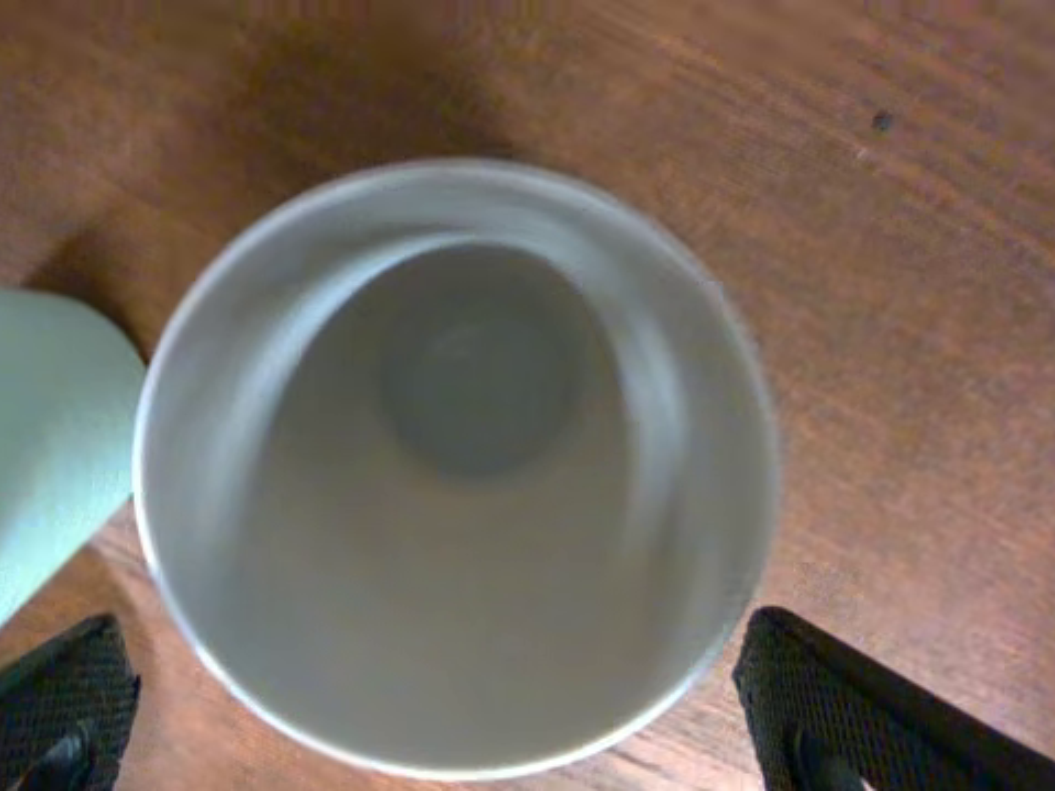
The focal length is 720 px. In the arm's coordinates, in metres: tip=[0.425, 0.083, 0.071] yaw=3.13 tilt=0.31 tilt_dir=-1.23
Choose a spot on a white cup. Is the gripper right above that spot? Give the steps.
White cup: at (458, 453)
Where the gripper would land: (471, 504)
Error right in the picture ≈ -0.004 m
Error up in the picture ≈ 0.009 m
Picture right, in the arm's axes = (cos(yaw), sin(yaw)) = (cos(3.13), sin(3.13)) = (-1.000, 0.012)
Picture up, in the arm's axes = (-sin(yaw), cos(yaw)) = (-0.012, -1.000)
Move = error right × picture right + error up × picture up = -0.004 × (-1.000, 0.012) + 0.009 × (-0.012, -1.000) = (0.004, -0.009) m
Goal = tip + move = (0.425, 0.083) + (0.004, -0.009) = (0.429, 0.074) m
Distance to move = √(0.004² + (-0.009)²) = 0.010 m
Lined up (within 0.02 m)? 0.010 < 0.02, so yes
